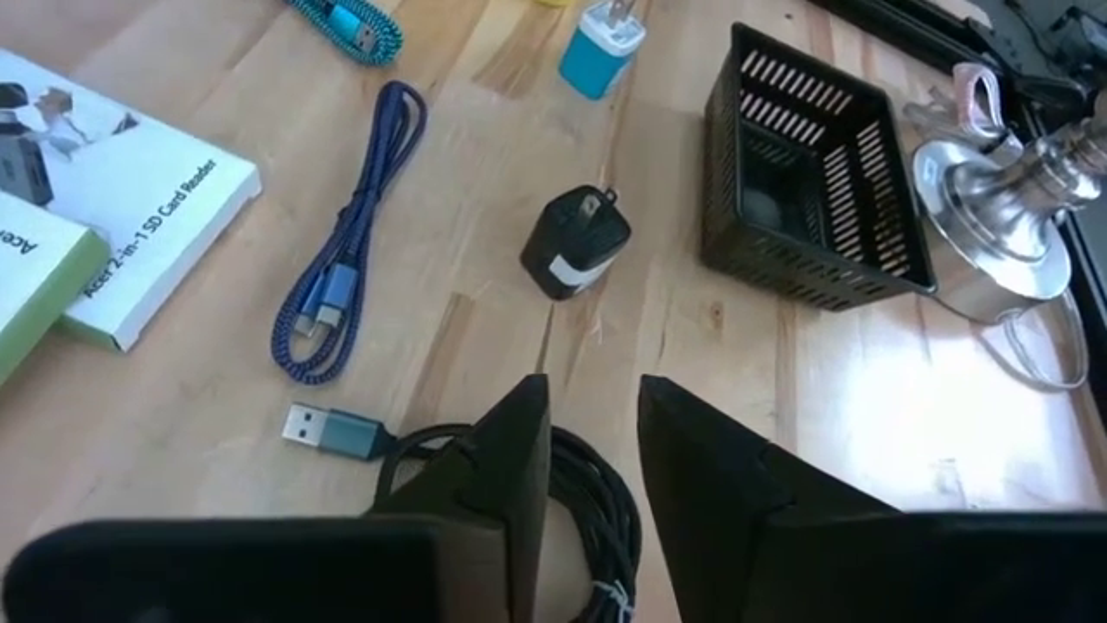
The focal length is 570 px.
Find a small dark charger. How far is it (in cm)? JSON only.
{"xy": [576, 243], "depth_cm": 23.1}
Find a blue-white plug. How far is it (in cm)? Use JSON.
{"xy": [602, 49], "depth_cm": 30.7}
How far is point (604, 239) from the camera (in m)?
0.23
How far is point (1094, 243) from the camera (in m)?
0.42
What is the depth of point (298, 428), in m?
0.19
